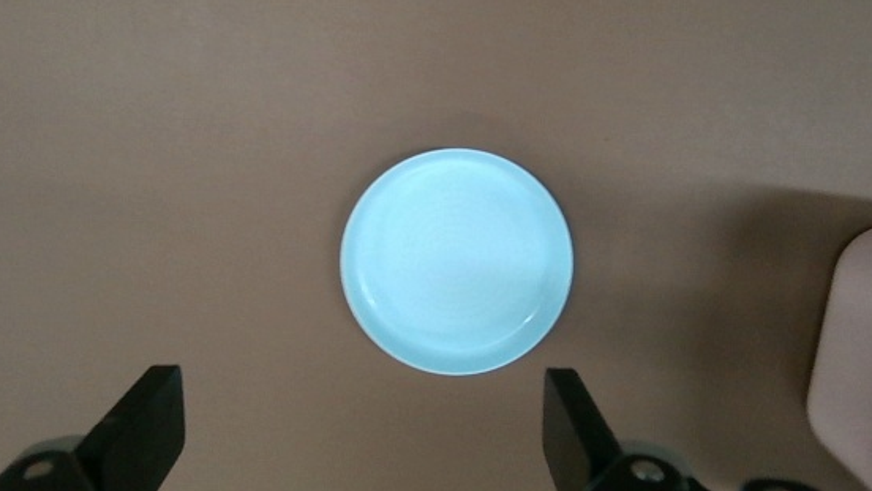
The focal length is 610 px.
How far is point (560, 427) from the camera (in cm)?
13.6
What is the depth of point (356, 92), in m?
0.51
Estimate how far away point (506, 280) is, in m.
0.51
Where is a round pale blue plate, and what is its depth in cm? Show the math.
Location: (457, 243)
Edges: (377, 182), (536, 342)
Span in pixels = √((536 − 377)² + (342 − 182)²) = 226 px
Real span ≈ 18.5 cm
Distance = focal length × real span / span in pixels = 610 × 18.5 / 226 = 49.9 cm
